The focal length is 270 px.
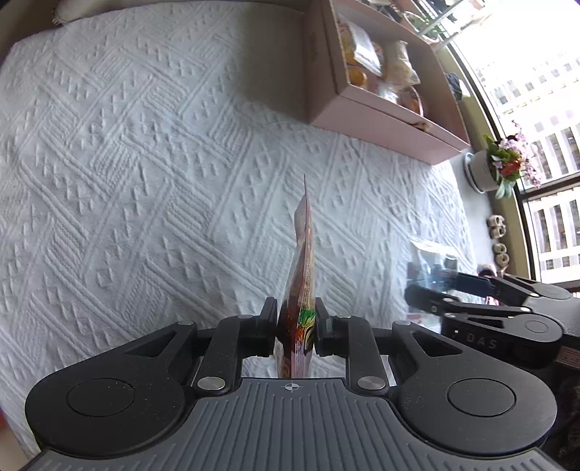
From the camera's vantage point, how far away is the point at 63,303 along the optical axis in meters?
0.142

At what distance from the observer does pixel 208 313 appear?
190 mm

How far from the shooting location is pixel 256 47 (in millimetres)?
248

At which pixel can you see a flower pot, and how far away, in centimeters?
(496,166), 122.4 centimeters

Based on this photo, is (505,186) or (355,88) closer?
(355,88)

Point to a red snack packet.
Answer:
(301, 275)

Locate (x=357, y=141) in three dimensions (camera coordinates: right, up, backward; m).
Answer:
(0.074, 0.111, -0.282)

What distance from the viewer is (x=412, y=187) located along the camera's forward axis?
308 mm

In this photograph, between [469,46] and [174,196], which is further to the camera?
[469,46]

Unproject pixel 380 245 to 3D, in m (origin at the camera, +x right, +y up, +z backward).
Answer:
(0.092, -0.005, -0.269)

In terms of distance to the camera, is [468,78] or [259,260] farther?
[468,78]

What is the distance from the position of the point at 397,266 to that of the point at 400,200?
0.253 ft

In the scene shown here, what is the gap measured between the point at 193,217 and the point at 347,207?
0.143 m

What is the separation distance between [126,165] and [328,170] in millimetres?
183

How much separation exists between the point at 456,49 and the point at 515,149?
3.438ft

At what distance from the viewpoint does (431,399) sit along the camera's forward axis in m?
0.050

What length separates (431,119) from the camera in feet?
1.088

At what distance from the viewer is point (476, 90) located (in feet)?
4.670

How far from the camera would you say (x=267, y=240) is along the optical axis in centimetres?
21.9
